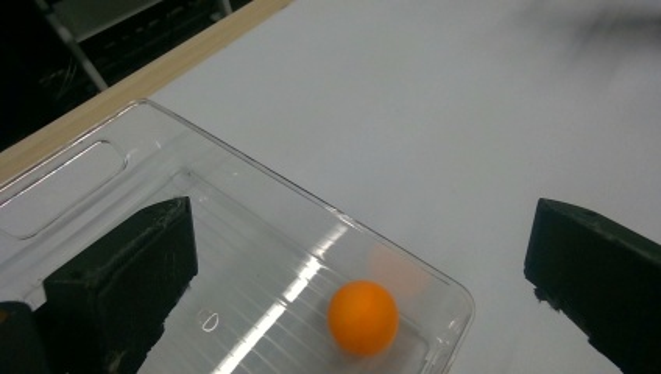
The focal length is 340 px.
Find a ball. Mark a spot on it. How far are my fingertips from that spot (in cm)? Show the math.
Where the fingertips would meet: at (359, 209), depth ≈ 11.4 cm
Ball: at (362, 318), depth ≈ 17.7 cm
Forward = object depth − fingertip depth = 17.7 − 11.4 = 6.3 cm
Right of the fingertips ≈ 0.7 cm
Down from the fingertips ≈ 6.2 cm
Straight-line distance = √(forward² + right² + down²) = √(6.3² + 0.7² + 6.2²) = 8.9 cm
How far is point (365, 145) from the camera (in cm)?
30.9
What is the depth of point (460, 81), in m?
0.354
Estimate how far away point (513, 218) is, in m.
0.253
